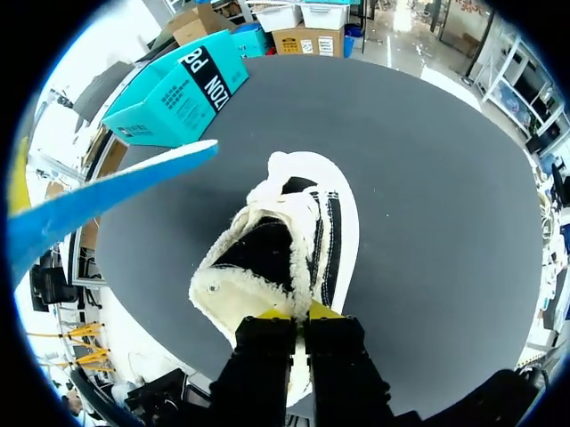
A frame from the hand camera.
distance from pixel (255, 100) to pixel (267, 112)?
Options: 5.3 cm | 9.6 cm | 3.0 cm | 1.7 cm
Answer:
5.3 cm
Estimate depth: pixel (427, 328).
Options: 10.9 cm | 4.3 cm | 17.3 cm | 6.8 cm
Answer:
17.3 cm
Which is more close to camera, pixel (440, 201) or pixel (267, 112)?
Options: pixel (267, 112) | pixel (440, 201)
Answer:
pixel (440, 201)
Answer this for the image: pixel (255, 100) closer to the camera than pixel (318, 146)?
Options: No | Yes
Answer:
No
